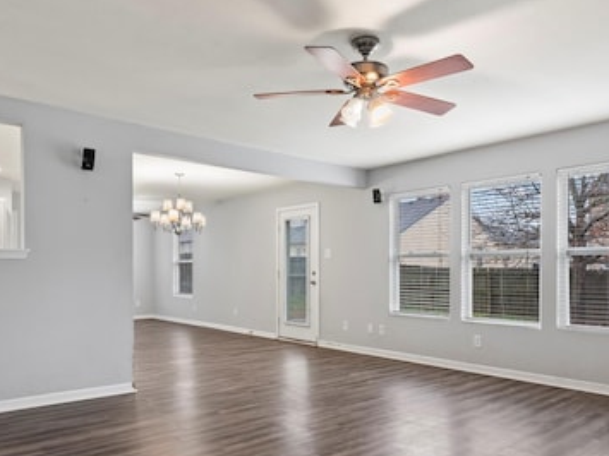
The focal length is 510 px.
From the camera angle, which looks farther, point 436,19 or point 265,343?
point 265,343

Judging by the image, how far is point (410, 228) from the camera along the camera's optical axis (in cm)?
645

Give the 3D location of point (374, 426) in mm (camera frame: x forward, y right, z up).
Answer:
(3576, 512, -1436)

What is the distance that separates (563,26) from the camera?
2.88 m

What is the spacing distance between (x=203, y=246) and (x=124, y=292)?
18.1ft

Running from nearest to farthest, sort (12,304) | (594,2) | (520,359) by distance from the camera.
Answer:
(594,2)
(12,304)
(520,359)

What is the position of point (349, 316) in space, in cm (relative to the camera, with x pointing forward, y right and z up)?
(712, 64, -126)

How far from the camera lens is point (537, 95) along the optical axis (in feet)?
13.0

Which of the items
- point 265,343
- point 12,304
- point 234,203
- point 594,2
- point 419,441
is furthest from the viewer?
point 234,203

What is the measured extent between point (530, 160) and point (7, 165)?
6.52 m

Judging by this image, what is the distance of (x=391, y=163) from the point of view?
6563mm

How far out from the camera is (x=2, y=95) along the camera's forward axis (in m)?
4.17

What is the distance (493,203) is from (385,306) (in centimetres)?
193

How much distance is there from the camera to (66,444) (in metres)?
3.24

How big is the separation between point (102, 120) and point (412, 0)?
311 centimetres

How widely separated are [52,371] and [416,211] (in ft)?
14.2

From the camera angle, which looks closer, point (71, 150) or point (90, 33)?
point (90, 33)

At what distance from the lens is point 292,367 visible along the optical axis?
5.82 metres

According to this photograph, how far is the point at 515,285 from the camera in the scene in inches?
208

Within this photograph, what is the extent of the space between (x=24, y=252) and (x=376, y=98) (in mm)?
3006

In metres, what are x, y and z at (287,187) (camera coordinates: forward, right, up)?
(8.35, -0.26, 0.63)

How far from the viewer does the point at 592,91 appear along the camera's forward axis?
390cm

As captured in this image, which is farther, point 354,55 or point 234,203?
point 234,203
